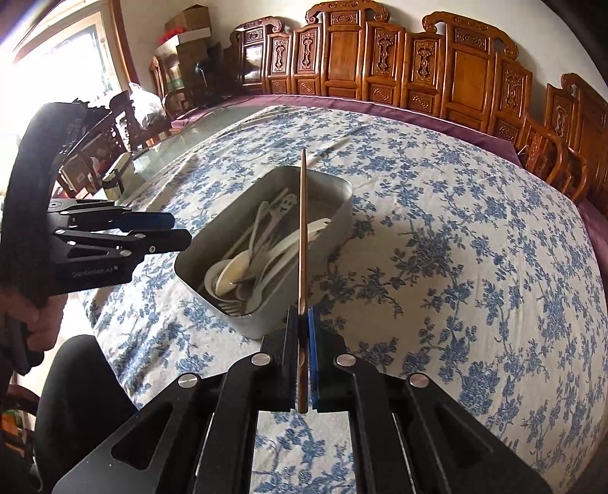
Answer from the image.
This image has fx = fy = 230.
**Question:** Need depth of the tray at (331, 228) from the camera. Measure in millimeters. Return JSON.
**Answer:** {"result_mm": 240}

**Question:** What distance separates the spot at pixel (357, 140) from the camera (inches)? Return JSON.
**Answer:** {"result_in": 18.4}

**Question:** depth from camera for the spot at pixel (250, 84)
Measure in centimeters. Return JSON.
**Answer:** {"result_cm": 138.0}

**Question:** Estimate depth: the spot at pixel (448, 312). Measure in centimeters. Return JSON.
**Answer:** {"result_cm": 21.1}

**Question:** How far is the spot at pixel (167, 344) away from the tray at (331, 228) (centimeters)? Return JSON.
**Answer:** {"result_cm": 22.4}

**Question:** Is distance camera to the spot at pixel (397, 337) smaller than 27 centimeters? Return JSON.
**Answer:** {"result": true}

